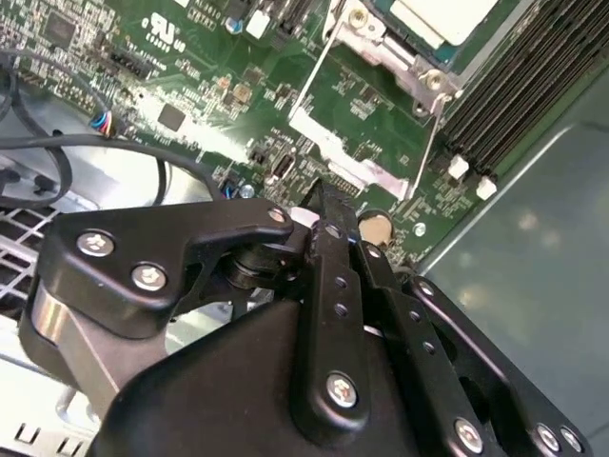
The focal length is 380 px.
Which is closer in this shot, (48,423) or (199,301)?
(199,301)

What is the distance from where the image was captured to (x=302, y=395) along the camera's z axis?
63 mm

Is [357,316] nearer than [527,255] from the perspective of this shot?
Yes

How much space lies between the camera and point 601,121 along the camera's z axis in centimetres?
17.4

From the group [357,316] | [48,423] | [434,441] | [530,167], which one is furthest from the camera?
[530,167]

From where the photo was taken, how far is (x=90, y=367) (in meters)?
0.07

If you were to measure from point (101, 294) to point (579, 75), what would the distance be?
226mm

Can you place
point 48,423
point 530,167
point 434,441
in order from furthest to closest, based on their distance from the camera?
1. point 530,167
2. point 48,423
3. point 434,441

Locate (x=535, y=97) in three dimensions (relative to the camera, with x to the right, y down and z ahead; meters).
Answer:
(0.117, -0.064, 0.187)

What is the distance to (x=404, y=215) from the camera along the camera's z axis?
0.717ft

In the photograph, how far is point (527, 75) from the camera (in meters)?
0.18

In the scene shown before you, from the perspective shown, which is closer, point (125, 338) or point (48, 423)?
point (125, 338)

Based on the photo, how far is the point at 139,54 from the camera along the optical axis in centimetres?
17.5

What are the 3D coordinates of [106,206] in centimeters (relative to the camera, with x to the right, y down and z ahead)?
(-11.8, -1.2, 22.4)

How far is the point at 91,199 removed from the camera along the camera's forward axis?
0.22 metres

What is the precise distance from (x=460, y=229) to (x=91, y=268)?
0.656 ft

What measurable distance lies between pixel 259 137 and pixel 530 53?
0.452ft

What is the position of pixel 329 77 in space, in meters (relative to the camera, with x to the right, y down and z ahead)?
(0.013, -0.072, 0.183)

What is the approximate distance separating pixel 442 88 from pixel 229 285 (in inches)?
5.53

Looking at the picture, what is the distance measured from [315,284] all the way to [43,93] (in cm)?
18.5

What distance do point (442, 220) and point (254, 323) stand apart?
0.558 feet

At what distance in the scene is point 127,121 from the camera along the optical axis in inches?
7.44

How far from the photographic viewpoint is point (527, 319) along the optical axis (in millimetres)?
178
